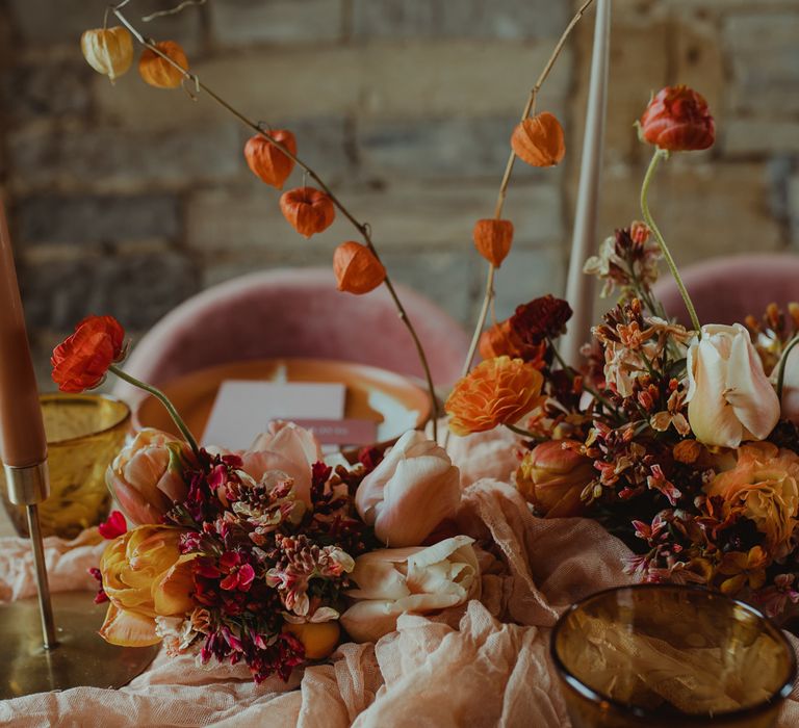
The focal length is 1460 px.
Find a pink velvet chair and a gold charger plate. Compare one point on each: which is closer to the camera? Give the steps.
Pink velvet chair: at (295, 328), depth ≈ 217.6 cm
Gold charger plate: at (358, 400), depth ≈ 162.6 cm
Comparison: 162.6 < 217.6
Closer to the camera: gold charger plate
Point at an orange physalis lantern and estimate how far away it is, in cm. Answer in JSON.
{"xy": [271, 156], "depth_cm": 113.9}
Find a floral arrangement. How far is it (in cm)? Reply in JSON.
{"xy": [264, 535], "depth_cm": 104.0}
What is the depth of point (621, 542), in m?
1.130
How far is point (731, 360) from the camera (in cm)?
104.6
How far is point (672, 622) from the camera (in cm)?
98.5
